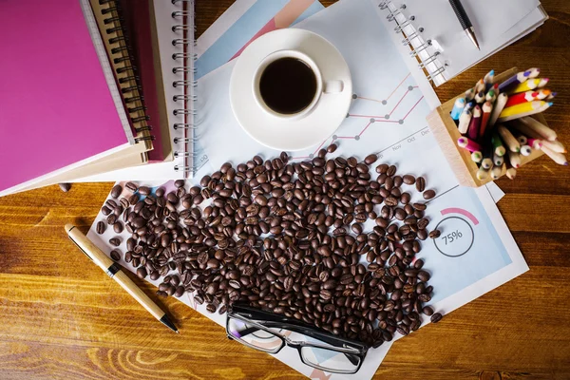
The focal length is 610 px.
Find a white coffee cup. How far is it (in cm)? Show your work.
Location: (319, 84)
Opposite edges: (254, 80), (343, 88)
Size in the image = sqrt((343 - 254)^2 + (88 - 80)^2) = 89 px
True size ≈ 8.1 cm
Depth = focal length * true size / size in the image = 610 * 8.1 / 89 = 55.5 cm
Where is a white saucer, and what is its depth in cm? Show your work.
Location: (291, 127)
Opposite edges: (260, 142), (322, 37)
Size in the image = sqrt((322 - 260)^2 + (142 - 37)^2) = 122 px
True size ≈ 11.5 cm
Depth = focal length * true size / size in the image = 610 * 11.5 / 122 = 57.5 cm
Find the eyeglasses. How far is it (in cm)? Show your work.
Location: (294, 338)
Opposite edges: (227, 318), (362, 361)
Size in the image = sqrt((362 - 227)^2 + (361 - 318)^2) = 142 px
True size ≈ 14.3 cm
Depth = focal length * true size / size in the image = 610 * 14.3 / 142 = 61.4 cm
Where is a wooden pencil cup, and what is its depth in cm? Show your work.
Location: (459, 153)
Opposite edges: (433, 134), (542, 154)
Size in the image = sqrt((542 - 433)^2 + (154 - 134)^2) = 111 px
True size ≈ 10.2 cm
Depth = focal length * true size / size in the image = 610 * 10.2 / 111 = 56.1 cm
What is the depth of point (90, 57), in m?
0.516
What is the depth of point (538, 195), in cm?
61.4
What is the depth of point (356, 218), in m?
0.616
